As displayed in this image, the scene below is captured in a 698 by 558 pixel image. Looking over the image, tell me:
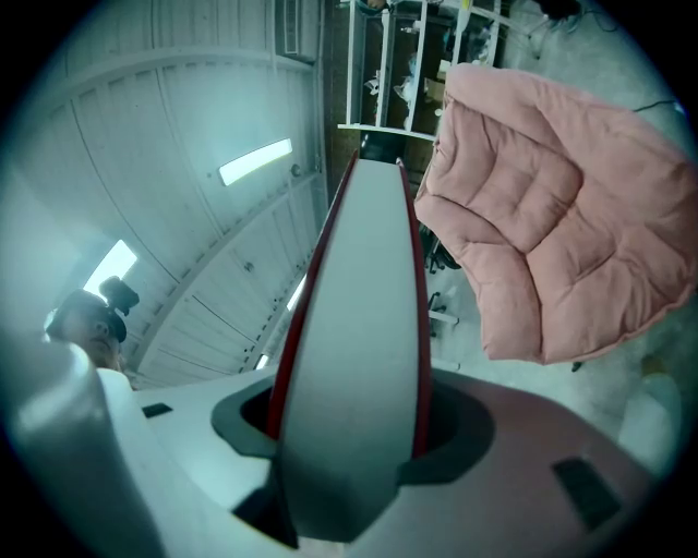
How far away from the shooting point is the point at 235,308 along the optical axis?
7.165 ft

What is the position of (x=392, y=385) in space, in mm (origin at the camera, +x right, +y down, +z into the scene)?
(19, 47, 66)

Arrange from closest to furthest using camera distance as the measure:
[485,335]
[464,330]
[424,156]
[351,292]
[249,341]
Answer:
[351,292]
[485,335]
[464,330]
[424,156]
[249,341]

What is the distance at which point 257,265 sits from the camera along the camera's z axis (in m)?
2.504

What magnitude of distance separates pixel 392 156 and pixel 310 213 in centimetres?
221.5

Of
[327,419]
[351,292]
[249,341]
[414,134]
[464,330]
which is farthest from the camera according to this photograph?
[249,341]

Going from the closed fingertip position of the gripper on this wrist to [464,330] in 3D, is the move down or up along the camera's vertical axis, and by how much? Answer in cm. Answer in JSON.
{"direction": "down", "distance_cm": 45.1}

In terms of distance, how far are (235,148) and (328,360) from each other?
246.9 cm

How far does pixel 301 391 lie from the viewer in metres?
0.062

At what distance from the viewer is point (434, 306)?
2.314 metres

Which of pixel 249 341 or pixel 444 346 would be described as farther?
pixel 249 341

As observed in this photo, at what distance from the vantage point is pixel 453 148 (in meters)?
0.434

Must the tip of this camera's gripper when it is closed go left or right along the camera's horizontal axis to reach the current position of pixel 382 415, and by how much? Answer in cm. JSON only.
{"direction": "right", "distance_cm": 2.1}

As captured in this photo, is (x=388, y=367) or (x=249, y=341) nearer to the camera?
(x=388, y=367)

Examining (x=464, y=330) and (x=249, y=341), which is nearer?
(x=464, y=330)

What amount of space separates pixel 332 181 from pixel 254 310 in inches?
118.10

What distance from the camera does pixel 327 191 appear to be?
333.5cm

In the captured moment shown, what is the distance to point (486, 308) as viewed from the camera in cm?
40.9

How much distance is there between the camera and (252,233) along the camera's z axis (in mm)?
2196

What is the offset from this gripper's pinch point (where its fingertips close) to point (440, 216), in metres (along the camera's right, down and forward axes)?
(0.375, -0.320, 0.502)

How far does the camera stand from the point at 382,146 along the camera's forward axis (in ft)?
6.919

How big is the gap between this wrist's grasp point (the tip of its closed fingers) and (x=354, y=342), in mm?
42

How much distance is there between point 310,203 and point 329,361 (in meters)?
4.050

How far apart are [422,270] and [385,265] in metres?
0.023

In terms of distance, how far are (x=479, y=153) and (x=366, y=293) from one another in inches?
26.72

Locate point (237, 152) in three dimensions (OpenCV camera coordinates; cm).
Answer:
(-135.3, -153.8, 143.7)

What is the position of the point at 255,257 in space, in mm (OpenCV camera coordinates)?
(-1517, -368, 2412)
